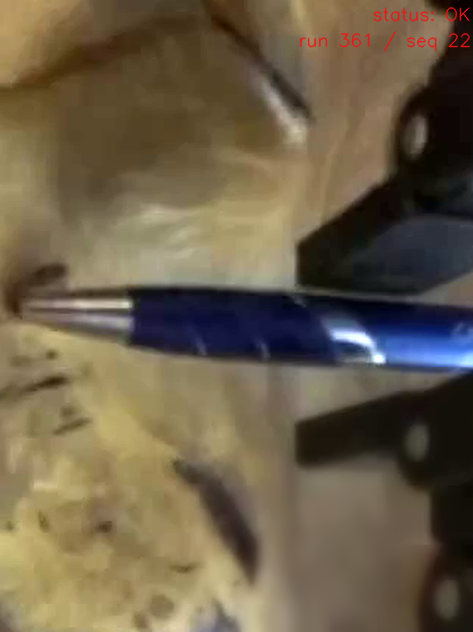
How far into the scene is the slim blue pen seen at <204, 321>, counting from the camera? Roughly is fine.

I'd estimate 159mm.

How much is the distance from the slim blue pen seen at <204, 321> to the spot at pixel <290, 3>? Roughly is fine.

My estimate is 48mm.

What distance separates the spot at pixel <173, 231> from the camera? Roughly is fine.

About 167mm.

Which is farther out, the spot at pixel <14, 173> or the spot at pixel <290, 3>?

The farther one is the spot at pixel <290, 3>.

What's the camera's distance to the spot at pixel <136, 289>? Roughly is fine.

It's about 159mm away.

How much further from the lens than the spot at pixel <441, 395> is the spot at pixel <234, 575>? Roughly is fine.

The spot at pixel <234, 575> sits 53mm further back.

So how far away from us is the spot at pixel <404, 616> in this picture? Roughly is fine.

The spot at pixel <404, 616> sits about 208mm away.

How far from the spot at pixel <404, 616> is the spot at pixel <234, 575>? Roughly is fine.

Just about 49mm.

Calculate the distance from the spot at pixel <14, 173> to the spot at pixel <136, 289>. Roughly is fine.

About 24mm, straight-line.

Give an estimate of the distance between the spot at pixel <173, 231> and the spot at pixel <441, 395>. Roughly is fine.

I'd say 59mm.

